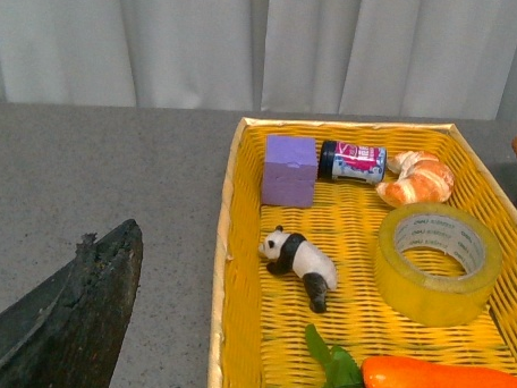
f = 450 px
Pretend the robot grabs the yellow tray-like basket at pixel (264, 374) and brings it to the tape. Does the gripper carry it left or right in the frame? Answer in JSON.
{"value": "right"}
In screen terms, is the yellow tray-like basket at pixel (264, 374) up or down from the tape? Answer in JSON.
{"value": "down"}
